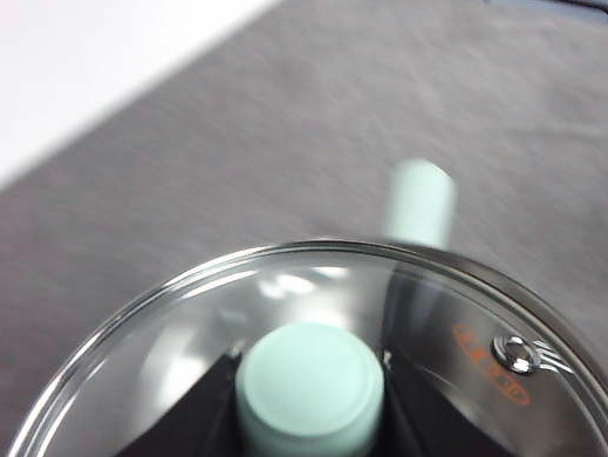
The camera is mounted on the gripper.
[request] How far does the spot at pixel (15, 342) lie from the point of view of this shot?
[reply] 35.9 cm.
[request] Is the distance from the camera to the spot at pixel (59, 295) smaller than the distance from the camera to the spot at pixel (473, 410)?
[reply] No.
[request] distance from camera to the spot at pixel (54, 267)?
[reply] 40.5 cm.
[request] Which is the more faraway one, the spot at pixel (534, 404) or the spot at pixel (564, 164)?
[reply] The spot at pixel (564, 164).
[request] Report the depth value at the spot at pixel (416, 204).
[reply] 28.0 cm.
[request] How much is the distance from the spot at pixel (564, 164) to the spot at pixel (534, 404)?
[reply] 36.7 cm.
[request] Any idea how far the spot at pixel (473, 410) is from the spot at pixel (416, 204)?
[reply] 13.6 cm.
